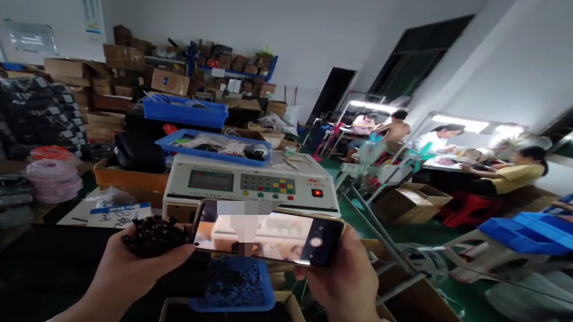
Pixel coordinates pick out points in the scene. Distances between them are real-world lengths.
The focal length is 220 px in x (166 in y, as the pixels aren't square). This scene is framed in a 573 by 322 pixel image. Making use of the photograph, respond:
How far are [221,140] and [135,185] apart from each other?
38.1cm

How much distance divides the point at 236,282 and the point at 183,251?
507 millimetres

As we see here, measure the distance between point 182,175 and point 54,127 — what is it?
7.157ft

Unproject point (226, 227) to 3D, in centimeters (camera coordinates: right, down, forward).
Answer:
(-6.4, 9.5, 22.4)

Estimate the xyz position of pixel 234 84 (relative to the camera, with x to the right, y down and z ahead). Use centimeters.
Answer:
(-76.0, -143.0, 335.3)

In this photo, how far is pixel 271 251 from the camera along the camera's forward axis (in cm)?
23.4

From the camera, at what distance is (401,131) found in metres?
3.913

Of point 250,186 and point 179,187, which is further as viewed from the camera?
point 250,186

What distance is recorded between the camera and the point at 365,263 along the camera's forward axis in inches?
8.59

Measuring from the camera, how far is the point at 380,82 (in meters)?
4.981

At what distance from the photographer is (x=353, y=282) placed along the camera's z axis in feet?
0.687

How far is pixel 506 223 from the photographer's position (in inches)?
91.37

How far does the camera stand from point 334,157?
4.511 meters

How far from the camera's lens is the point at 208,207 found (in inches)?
8.55

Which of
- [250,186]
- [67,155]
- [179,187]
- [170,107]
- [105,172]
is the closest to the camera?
[179,187]

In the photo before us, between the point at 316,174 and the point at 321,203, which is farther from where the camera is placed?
the point at 316,174

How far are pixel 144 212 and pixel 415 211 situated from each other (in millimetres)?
2928

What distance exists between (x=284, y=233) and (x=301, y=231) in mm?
20

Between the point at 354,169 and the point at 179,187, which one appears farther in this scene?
the point at 354,169

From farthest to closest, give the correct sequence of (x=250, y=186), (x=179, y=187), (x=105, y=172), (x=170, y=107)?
(x=170, y=107), (x=105, y=172), (x=250, y=186), (x=179, y=187)

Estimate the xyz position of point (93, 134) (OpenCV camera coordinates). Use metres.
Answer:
(-2.503, -0.512, 2.510)

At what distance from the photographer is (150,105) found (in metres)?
0.890

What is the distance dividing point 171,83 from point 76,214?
2.484 metres
